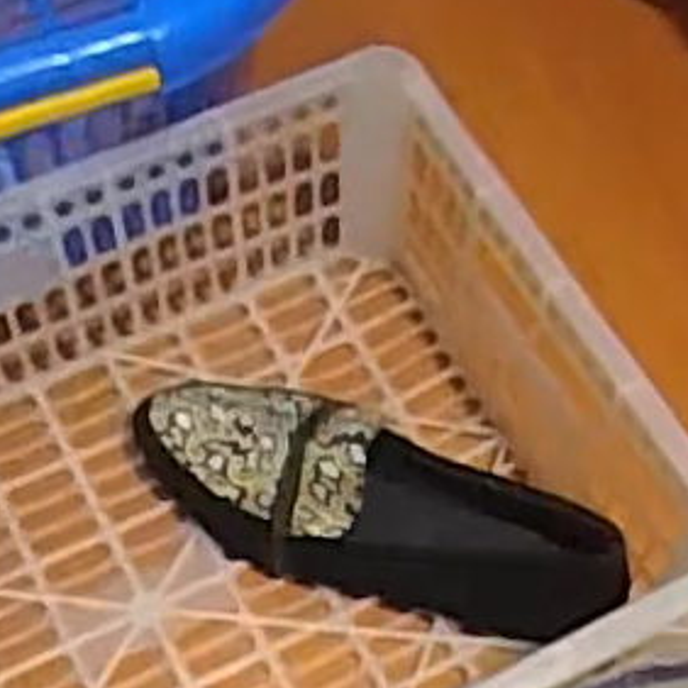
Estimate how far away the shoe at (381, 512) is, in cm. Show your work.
Opposite edges: (131, 437), (631, 584)
True size across the line of sight ≈ 25.5 cm
Size in pixels = √((631 − 131)² + (584 − 437)²) = 521 px
Focal length ≈ 1490 px
Distance = focal length × true size / size in pixels = 1490 × 25.5 / 521 = 72.9 cm
